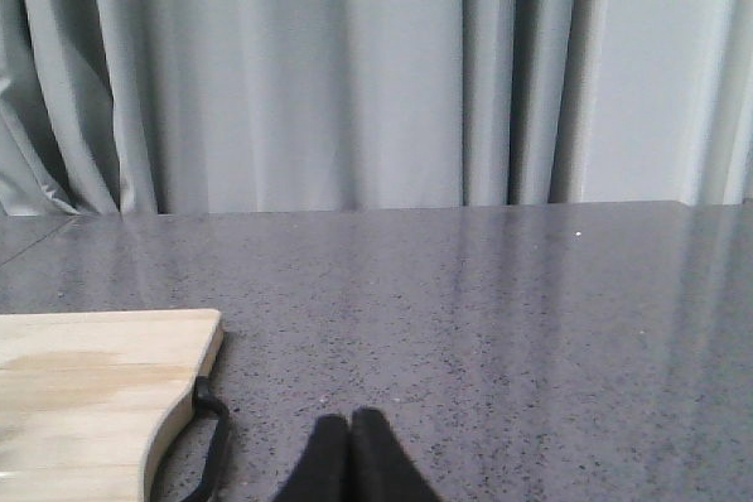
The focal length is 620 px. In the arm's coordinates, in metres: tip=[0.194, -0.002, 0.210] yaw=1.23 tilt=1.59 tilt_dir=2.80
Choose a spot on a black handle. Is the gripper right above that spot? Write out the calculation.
Black handle: pixel (215, 457)
Where the gripper would land: below the image
Gap right in the image ≈ -0.063 m
Gap up in the image ≈ 0.122 m
Image right, in the arm's axes = (cos(yaw), sin(yaw)) = (cos(1.23), sin(1.23)) = (0.334, 0.942)
Image up, in the arm's axes = (-sin(yaw), cos(yaw)) = (-0.942, 0.334)
Move = gap right × image right + gap up × image up = -0.063 × (0.334, 0.942) + 0.122 × (-0.942, 0.334) = (-0.136, -0.019) m
Goal = tip + move = (0.194, -0.002) + (-0.136, -0.019) = (0.058, -0.021) m
Length of the move = √((-0.136)² + (-0.019)²) = 0.137 m
Lined up (within 0.02 m)? 0.137 ≥ 0.02, so no
